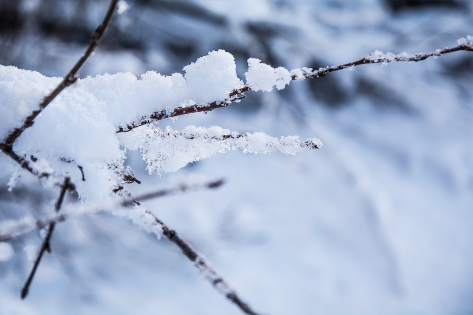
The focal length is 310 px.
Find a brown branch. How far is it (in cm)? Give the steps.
Location: (45, 240)
Endpoints: (22, 299), (69, 178)
Apparent size = √((69 − 22)² + (299 − 178)²) = 130 px
True size ≈ 6.3 cm
Depth = focal length × true size / apparent size = 310 × 6.3 / 130 = 15.0 cm
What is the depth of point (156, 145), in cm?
17.4
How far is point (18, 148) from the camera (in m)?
0.16
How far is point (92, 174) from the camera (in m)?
0.16
